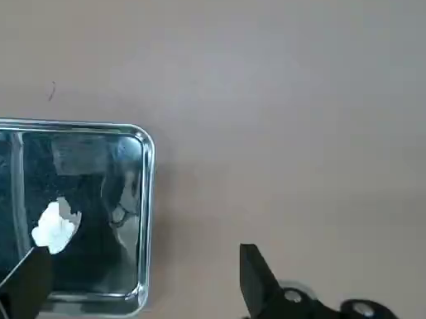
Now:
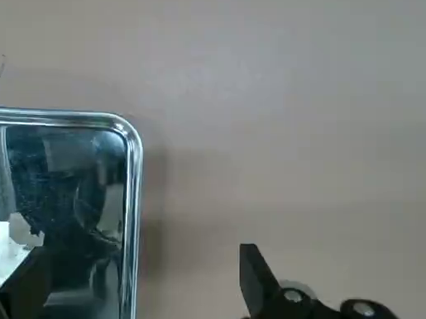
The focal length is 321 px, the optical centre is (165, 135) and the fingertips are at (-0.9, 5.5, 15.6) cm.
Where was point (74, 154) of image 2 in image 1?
[104, 154]
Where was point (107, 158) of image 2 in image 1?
[128, 158]
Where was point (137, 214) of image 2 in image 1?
[150, 204]
